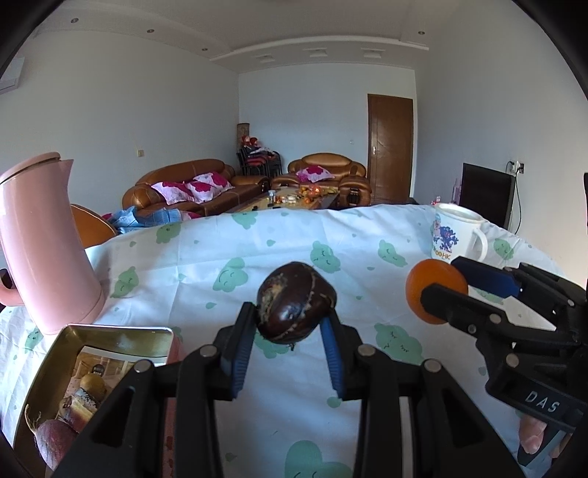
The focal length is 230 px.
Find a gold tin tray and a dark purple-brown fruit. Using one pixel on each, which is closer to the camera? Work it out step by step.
Gold tin tray: pixel (133, 341), depth ≈ 15.7 cm
Dark purple-brown fruit: pixel (294, 298), depth ≈ 10.0 cm
Compare the depths: 10.0 < 15.7
Answer: dark purple-brown fruit
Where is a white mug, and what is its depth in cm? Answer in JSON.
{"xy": [456, 226], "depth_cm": 28.5}
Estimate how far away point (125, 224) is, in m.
1.05
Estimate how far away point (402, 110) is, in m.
3.16
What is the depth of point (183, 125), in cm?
273.4
